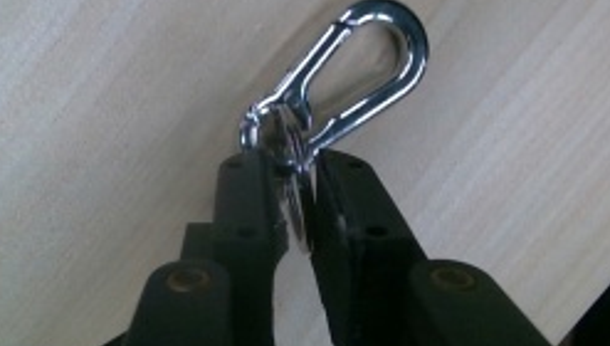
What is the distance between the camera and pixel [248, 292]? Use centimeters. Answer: 7.4cm
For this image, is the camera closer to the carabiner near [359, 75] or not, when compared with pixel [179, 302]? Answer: no
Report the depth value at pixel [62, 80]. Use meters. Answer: 0.107m
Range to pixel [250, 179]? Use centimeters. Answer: 9.0cm
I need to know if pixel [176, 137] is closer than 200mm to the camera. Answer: yes
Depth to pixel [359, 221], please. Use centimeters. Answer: 8.0cm
